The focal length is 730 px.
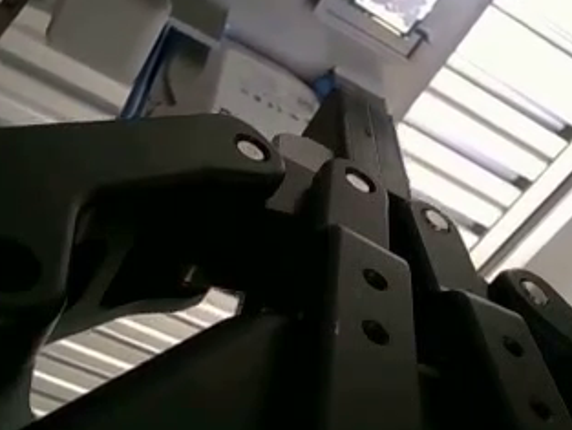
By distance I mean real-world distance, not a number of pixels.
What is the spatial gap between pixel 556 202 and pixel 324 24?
179 millimetres

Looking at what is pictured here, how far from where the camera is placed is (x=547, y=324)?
10.8cm

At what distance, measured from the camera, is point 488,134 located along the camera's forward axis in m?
0.393

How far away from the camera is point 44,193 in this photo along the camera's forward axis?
8.2 centimetres

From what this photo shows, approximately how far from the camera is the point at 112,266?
97 mm

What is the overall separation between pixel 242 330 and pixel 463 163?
1.109 ft

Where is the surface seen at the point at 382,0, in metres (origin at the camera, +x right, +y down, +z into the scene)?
(0.045, -0.100, 0.328)

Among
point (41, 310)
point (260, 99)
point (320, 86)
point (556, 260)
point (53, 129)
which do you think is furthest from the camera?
point (556, 260)

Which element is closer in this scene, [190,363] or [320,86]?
[190,363]

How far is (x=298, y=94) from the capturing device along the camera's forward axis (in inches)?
13.63

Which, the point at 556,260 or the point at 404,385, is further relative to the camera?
the point at 556,260

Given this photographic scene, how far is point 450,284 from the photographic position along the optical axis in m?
0.107

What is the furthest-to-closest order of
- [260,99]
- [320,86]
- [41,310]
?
[320,86] > [260,99] > [41,310]

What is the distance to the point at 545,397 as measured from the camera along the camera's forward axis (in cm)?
8.5

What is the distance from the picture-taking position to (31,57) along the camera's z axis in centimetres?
37.3

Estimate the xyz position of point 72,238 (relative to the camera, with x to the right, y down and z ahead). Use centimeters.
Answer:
(-2.3, 0.2, 7.9)

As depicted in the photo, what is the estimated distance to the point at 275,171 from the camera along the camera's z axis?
10.9cm

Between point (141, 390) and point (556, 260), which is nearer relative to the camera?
point (141, 390)

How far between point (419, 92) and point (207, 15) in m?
0.116

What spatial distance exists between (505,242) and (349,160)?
34.2cm

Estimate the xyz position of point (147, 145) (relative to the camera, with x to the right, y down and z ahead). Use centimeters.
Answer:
(-1.9, -0.9, 9.8)

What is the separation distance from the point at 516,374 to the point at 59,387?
48.6 cm
